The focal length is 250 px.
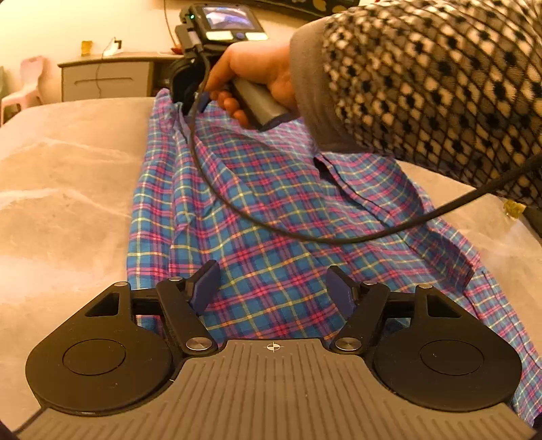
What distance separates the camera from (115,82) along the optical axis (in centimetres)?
111.2

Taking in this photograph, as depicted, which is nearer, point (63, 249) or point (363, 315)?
point (363, 315)

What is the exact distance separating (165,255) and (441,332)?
0.561ft

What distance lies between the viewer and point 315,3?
1.335 metres

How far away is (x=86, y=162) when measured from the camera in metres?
0.240

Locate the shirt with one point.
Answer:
[271, 210]

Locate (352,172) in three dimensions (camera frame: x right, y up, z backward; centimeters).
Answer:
(10.4, 6.3, -33.2)

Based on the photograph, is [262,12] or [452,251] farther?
[262,12]

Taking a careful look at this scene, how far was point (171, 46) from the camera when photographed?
1.352 meters

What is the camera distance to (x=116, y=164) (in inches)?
9.93

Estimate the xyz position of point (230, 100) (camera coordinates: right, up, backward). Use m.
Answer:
(-0.045, 0.120, -0.235)

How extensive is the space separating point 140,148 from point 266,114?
18.0 centimetres

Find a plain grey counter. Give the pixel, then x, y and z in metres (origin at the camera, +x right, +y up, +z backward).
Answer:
(64,190), at (-0.219, 0.031, -0.198)

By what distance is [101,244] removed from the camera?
0.554ft

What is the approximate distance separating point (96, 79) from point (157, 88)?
0.415 m

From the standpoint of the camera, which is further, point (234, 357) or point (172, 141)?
point (172, 141)

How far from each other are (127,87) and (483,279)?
1679 mm

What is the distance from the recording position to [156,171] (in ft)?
0.766

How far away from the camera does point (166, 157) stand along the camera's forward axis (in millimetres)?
258
